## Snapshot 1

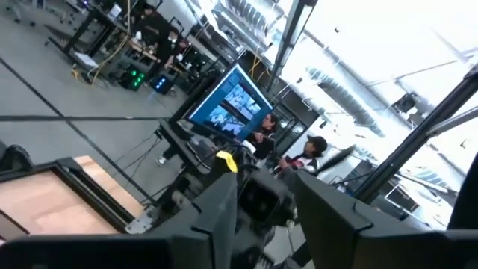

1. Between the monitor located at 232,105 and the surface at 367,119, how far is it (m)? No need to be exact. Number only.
3.8
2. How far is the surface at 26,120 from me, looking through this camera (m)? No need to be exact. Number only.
2.1
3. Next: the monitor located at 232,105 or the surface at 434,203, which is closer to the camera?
monitor located at 232,105
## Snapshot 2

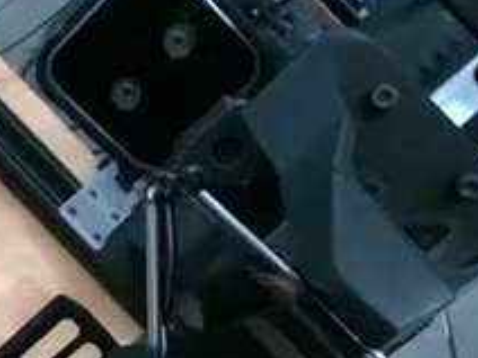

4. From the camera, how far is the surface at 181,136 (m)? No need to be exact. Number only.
0.2
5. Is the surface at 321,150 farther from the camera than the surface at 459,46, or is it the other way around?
surface at 459,46
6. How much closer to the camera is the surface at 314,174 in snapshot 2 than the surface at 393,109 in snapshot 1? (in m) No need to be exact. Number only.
4.1
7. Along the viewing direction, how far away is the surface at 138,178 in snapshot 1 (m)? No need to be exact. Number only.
2.7
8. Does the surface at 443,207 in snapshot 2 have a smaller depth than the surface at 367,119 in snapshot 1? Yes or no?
yes
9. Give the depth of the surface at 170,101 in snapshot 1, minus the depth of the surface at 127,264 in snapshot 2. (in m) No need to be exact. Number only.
4.7
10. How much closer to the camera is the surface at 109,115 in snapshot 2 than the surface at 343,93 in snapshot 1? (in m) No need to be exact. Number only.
4.2
